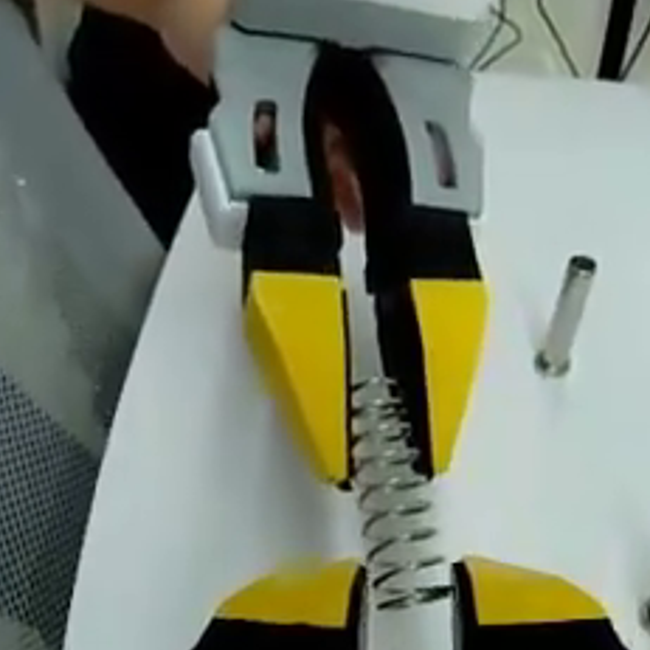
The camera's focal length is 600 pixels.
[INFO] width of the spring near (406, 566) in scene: 1.5 cm
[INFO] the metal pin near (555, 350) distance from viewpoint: 24.7 cm
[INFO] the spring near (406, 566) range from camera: 12.3 cm
